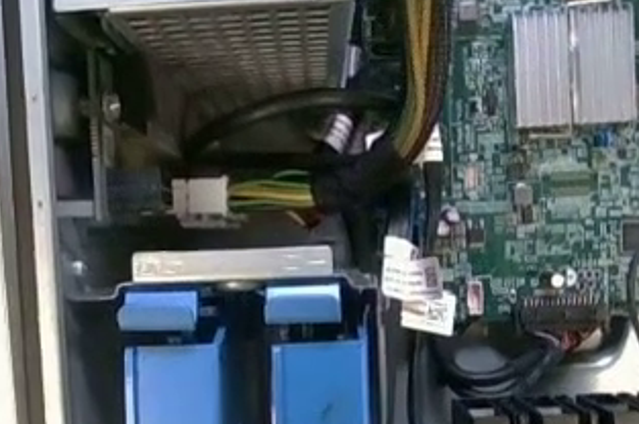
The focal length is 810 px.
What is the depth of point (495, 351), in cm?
31.8
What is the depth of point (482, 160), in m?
0.307
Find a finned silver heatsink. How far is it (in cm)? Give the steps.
Location: (574, 49)
Edge pixels: (512, 70), (634, 65)
Size in the image = √((634 - 512)² + (70 - 65)²) = 122 px
Actual size ≈ 4.4 cm
Distance from the camera = focal length × actual size / size in the image = 810 × 4.4 / 122 = 29.2 cm
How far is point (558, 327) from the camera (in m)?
0.305
